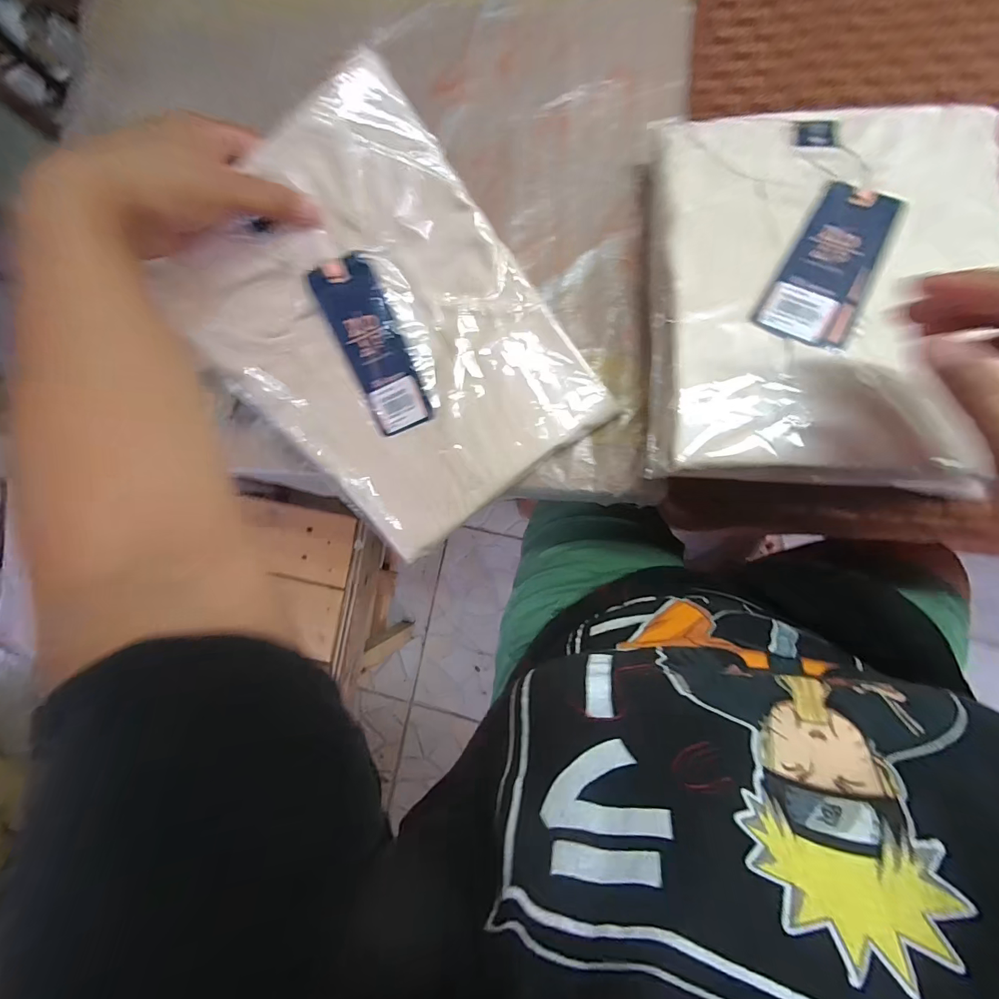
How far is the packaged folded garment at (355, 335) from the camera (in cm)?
30.4
